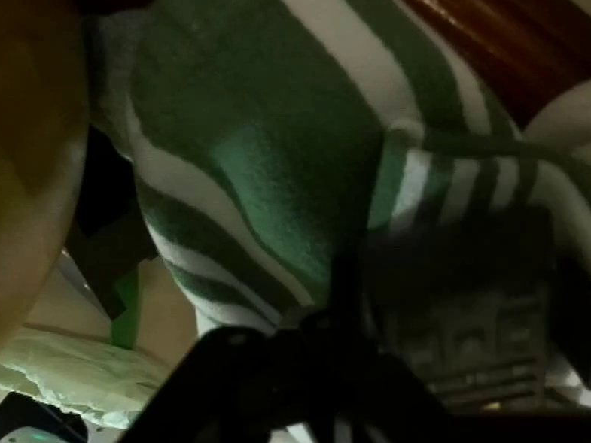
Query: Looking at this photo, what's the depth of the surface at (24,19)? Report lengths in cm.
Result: I'd say 12.4 centimetres.
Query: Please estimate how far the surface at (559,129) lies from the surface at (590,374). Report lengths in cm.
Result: Close to 7.1 centimetres.
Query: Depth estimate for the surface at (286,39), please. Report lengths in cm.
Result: About 13.8 centimetres.
